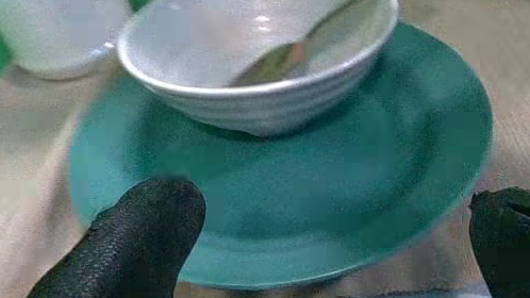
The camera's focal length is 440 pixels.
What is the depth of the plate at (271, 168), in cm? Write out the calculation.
Real size: about 20.0 cm
Edges: (74, 207), (490, 127)
Size in the image = sqrt((490 - 74)^2 + (207 - 127)^2) = 424 px
Depth = focal length * real size / size in the image = 440 * 20.0 / 424 = 20.8 cm
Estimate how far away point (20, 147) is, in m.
0.28
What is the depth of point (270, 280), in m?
0.17
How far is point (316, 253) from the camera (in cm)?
18.4
